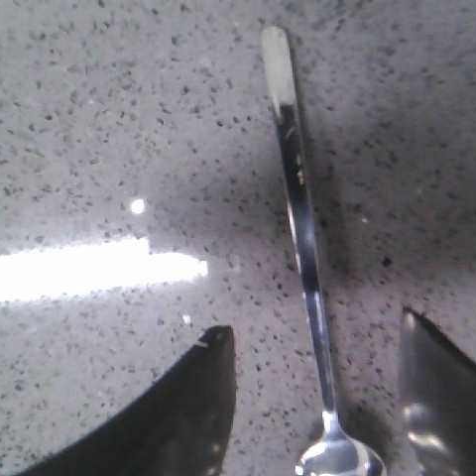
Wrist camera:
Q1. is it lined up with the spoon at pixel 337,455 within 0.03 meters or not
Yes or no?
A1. No

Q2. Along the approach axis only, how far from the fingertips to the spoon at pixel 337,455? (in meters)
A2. 0.050 meters

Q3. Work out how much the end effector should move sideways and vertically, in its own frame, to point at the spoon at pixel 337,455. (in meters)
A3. Right 0.007 meters, down 0.080 meters

